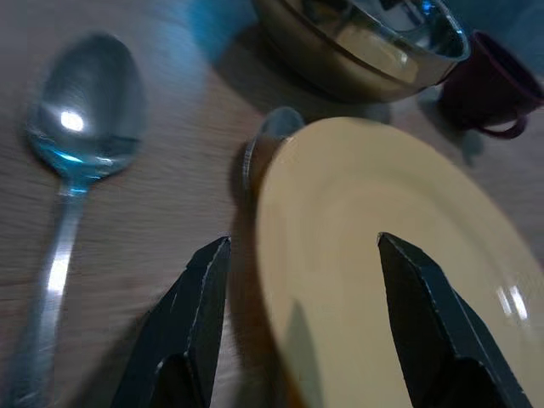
1. depth from camera for the point at 23,359
Use mm.
98 mm
2. By what amount is the point at 136,13 deeper than the point at 50,276 in mm?
90 mm
3. Which is the far one, the point at 339,124 or the point at 109,39?
The point at 339,124
4. What distance is the point at 127,196 from the camera at in mm?
140 mm
5. What's the distance to the point at 501,217 from the camera position in mm?
255 mm
6. How far apart, point to point, are the point at 501,217 and the point at 23,359 in mm?
288 mm
